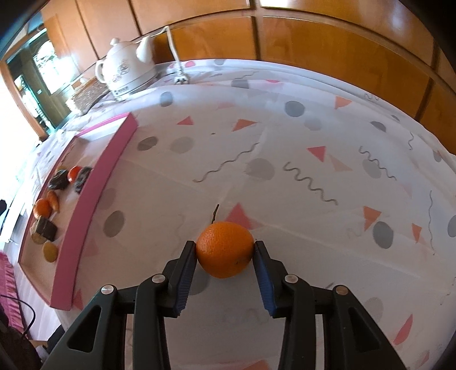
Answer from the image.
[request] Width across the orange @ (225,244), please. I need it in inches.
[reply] 1.5 in or so.
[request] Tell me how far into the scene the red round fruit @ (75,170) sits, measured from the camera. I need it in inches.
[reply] Estimated at 7.6 in.
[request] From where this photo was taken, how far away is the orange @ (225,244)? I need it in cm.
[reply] I'd estimate 10.6 cm.
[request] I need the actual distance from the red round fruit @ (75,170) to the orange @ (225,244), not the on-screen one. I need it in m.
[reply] I'd say 0.254 m.
